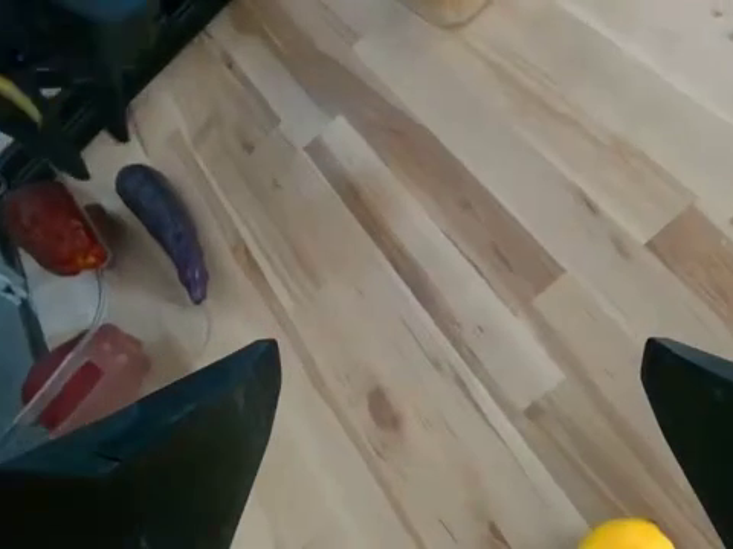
- What is the two-direction offset between the gripper axis and the yellow lemon? Report lengths in mm.
- 93 mm right, then 147 mm down
- What's the approach distance from the fingertips to the red pepper seen at 51,229? Report lengths in mm.
- 302 mm
- What about the purple eggplant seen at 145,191, within 220 mm of the jaw tips? Return a boolean.
- false
